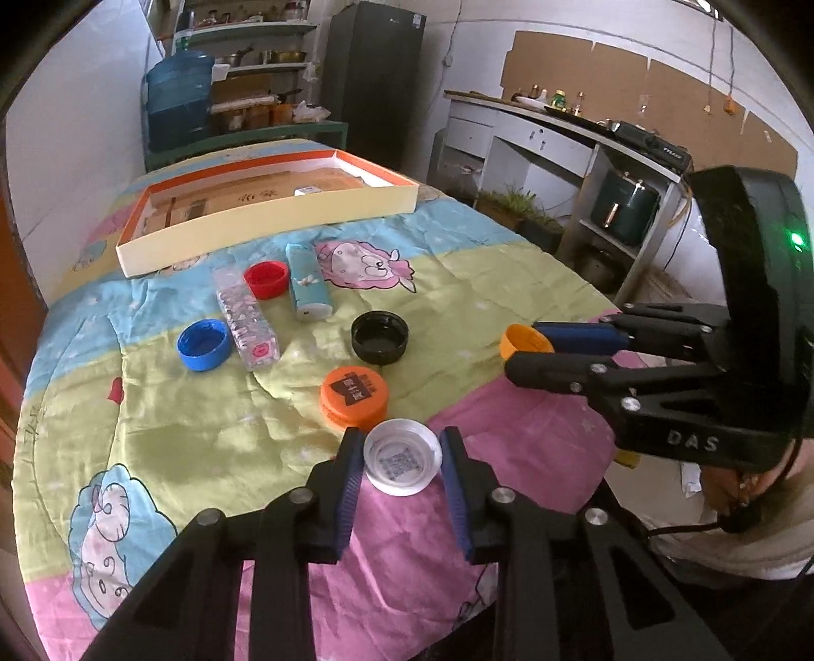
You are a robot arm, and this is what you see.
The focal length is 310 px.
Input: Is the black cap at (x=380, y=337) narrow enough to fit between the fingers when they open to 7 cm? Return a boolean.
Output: True
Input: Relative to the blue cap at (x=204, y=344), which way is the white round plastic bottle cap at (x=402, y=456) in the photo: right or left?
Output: Right.
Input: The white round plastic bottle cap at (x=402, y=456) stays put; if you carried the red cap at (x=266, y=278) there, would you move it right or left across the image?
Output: Right.
